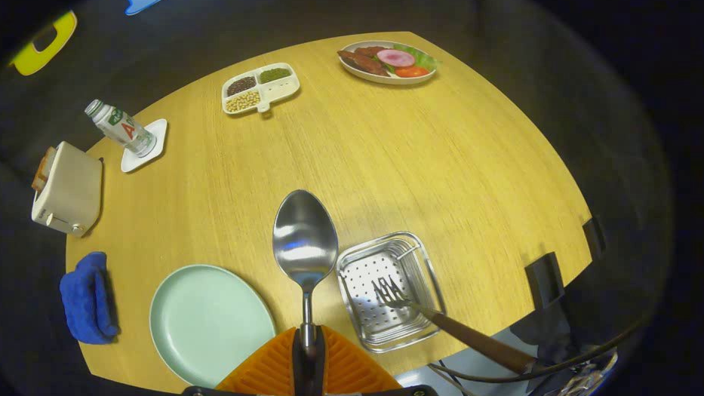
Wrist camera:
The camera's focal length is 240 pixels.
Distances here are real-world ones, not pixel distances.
I want to know how far point (304, 131) is from point (118, 198). Say it as you would aloud.
forty-one centimetres
Work out how far point (342, 360) is from the shiny metal spoon seen at (305, 243). Say it as you would aloud.
eight centimetres
need distance point (221, 290) to point (344, 276)
Say it as you would aloud.
sixteen centimetres
